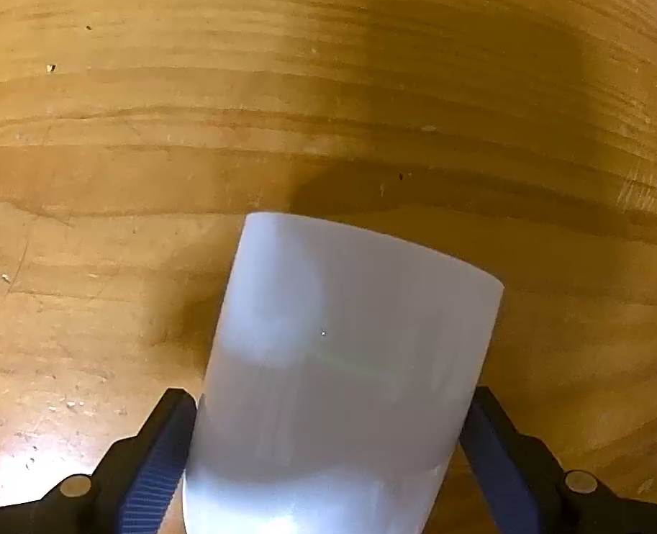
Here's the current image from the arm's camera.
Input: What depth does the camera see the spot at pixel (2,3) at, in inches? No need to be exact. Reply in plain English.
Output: The spot at pixel (2,3) sits about 5 inches away.
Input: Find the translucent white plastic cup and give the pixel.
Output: (337,412)
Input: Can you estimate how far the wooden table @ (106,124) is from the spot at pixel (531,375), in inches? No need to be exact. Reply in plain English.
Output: About 7 inches apart.
